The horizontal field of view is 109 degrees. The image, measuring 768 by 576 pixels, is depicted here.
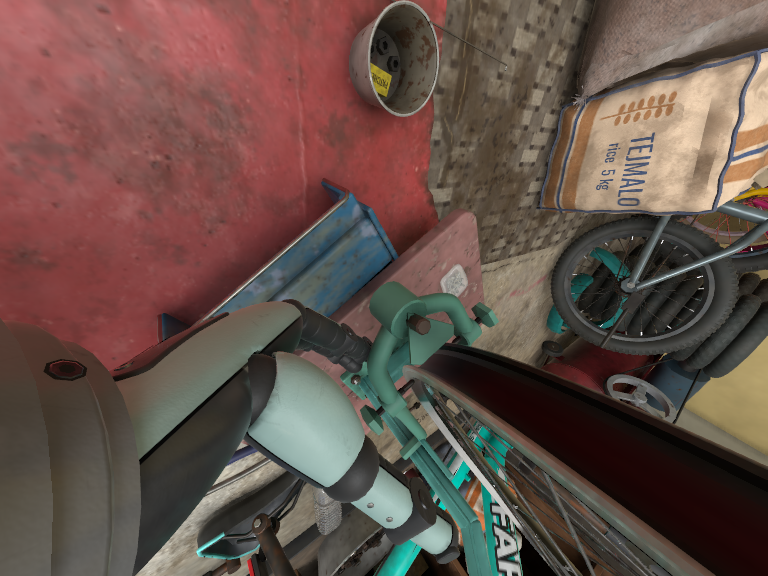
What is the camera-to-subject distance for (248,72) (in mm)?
259

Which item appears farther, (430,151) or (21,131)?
(430,151)

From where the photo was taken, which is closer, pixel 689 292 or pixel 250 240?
pixel 250 240

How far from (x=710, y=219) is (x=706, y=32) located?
1.581 metres

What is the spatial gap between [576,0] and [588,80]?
0.118 meters

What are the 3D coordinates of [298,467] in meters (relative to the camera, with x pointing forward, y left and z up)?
(0.072, 0.022, -0.047)

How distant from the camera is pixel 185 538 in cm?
52.1

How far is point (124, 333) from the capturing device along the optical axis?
0.302 meters

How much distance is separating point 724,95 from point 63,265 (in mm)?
851

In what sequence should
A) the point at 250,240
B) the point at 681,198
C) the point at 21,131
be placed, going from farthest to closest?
the point at 681,198
the point at 250,240
the point at 21,131

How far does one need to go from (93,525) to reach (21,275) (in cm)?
34.9

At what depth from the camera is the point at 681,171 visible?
463mm

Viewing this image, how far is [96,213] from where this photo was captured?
246 millimetres

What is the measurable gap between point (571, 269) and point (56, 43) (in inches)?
43.24

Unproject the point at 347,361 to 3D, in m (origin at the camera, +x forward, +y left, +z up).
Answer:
(0.176, 0.023, -0.047)

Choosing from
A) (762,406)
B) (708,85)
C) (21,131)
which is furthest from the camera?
(762,406)

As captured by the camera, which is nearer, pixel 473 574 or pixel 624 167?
pixel 473 574

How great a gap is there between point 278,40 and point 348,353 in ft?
0.992

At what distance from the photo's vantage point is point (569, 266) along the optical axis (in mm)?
897

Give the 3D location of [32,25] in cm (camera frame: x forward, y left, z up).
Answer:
(18.6, 23.7, 17.7)

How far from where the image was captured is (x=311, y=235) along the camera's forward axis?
292 millimetres

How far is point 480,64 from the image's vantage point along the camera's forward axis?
400 mm

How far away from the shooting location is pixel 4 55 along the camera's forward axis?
0.607 feet
